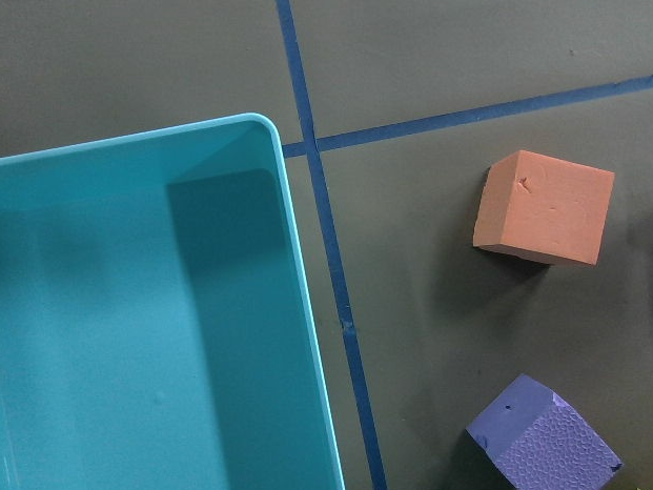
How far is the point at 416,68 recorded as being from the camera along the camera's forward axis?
0.37m

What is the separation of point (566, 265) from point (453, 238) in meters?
0.09

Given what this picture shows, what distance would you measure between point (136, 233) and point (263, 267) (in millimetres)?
95

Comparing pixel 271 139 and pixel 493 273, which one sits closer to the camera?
pixel 271 139

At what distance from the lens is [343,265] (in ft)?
1.19

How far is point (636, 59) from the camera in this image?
1.218ft

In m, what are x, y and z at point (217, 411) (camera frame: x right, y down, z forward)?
(-0.080, 0.122, 0.357)

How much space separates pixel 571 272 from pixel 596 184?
82 mm

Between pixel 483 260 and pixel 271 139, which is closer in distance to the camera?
pixel 271 139

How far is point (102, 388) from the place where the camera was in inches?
13.98

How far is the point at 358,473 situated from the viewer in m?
0.36

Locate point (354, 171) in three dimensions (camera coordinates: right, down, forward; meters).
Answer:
(0.021, -0.054, 0.364)

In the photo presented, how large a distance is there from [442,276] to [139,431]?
0.25 meters

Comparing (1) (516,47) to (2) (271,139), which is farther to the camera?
(1) (516,47)

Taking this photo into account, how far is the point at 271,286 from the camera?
36.0 centimetres

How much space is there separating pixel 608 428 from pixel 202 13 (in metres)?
0.43

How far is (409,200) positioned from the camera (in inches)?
14.37

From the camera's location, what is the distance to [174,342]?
1.172ft

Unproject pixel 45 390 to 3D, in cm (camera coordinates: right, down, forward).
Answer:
(-20.3, 10.5, 35.4)

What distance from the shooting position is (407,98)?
14.42 inches

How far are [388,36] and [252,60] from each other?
0.337ft
